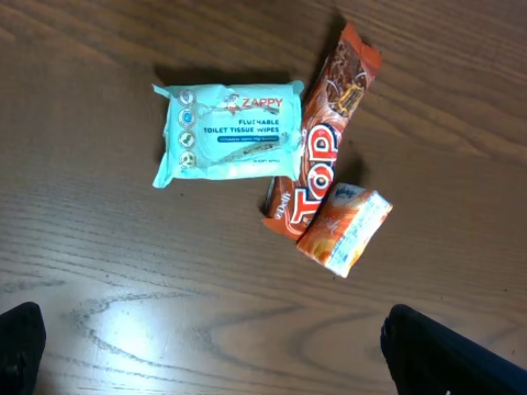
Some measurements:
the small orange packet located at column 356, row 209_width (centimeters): 5
